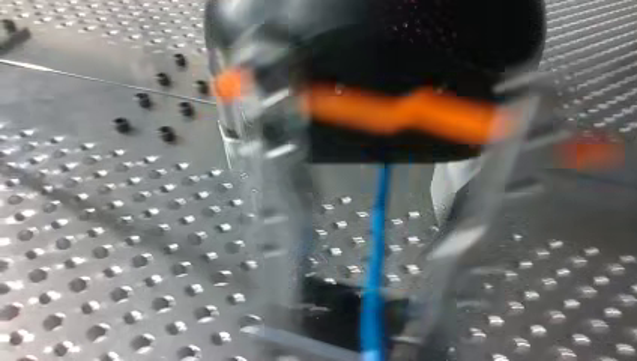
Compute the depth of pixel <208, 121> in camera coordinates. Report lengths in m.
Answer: 0.312
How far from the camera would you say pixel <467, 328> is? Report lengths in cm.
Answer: 21.4
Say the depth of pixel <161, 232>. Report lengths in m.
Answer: 0.239
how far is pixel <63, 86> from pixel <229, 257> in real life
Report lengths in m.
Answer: 0.197
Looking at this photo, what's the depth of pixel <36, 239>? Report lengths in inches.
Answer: 9.0
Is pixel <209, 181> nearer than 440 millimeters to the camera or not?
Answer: Yes.
